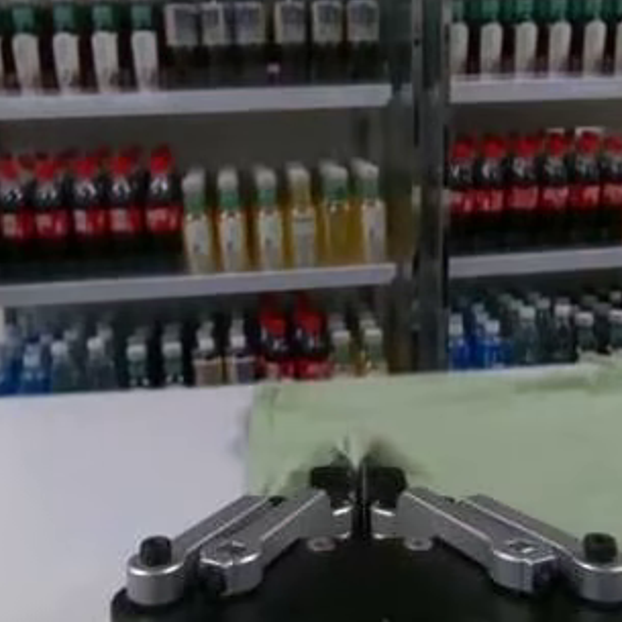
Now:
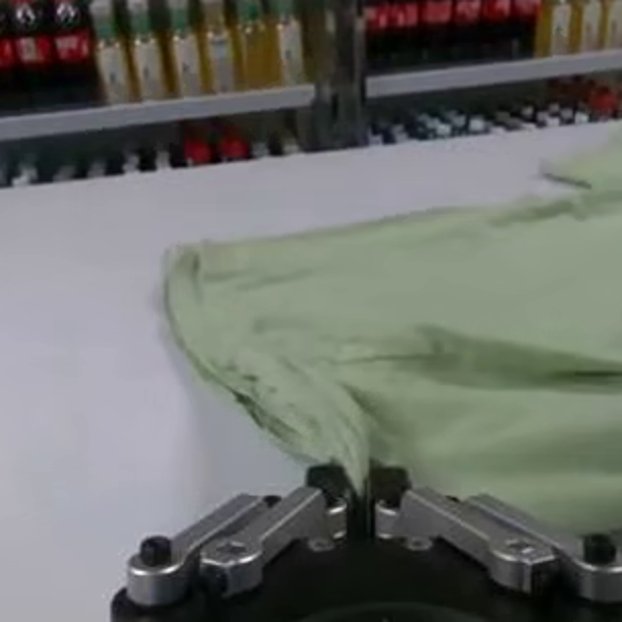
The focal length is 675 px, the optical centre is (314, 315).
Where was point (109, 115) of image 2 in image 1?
[189, 283]
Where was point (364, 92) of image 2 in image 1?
[446, 272]
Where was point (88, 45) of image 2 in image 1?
[177, 218]
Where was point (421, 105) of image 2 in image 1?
[504, 284]
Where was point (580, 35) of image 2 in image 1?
out of view
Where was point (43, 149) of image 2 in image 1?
[121, 310]
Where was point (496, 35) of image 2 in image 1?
[584, 223]
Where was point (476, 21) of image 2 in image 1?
[563, 208]
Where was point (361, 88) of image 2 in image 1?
[444, 268]
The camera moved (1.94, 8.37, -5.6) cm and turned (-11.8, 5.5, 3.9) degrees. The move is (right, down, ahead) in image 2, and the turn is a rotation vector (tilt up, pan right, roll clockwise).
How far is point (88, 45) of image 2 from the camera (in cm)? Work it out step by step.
Match in image 1: (177, 218)
Lens distortion: small
Corrected for the turn = (177, 218) rotated by (11.8, -5.5, -3.9) degrees = (87, 78)
Parallax in y = 78 − 45 = 33 px
Pixels from centre = 78 − 315 = -237 px
Depth = (focal length × move down − pixels from centre × move ahead) / parallax = (675 × 8.37 − (-237) × (-5.6)) / 33 = (5649.75 − 1327.2) / 33 = 4322.55 / 33 = 131.0 cm
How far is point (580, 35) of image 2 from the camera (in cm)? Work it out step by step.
Match in image 1: out of view, so can't triangulate
Depth by eye ≈ 150.6 cm
